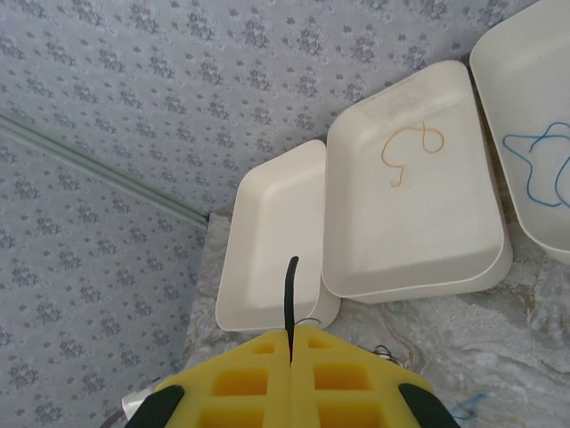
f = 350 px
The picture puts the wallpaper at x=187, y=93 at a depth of 65.8 cm.
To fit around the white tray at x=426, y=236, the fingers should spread 25.2 cm.
